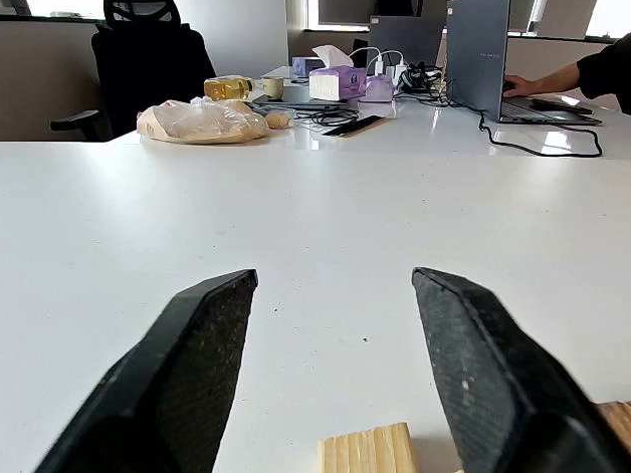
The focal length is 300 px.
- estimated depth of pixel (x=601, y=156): 0.512 metres
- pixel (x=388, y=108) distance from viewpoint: 0.877 metres
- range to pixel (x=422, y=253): 0.283 metres
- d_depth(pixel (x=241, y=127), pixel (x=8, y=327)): 0.349 metres
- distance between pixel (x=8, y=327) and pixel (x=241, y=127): 0.434 metres
